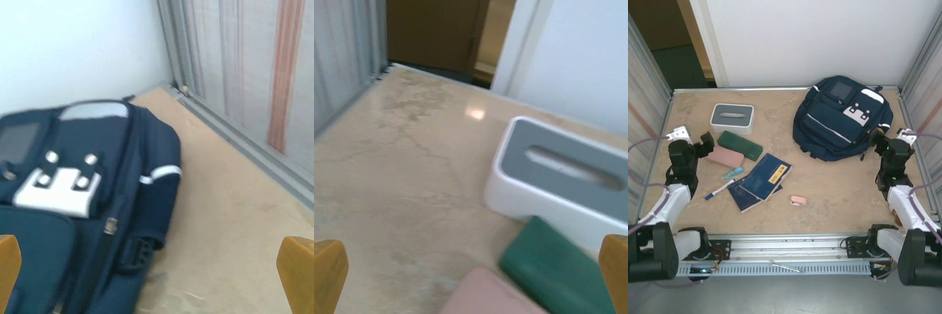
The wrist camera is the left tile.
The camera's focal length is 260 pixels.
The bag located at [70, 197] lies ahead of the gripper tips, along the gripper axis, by 0.17 m.
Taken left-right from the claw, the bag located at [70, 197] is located 0.09 m left.
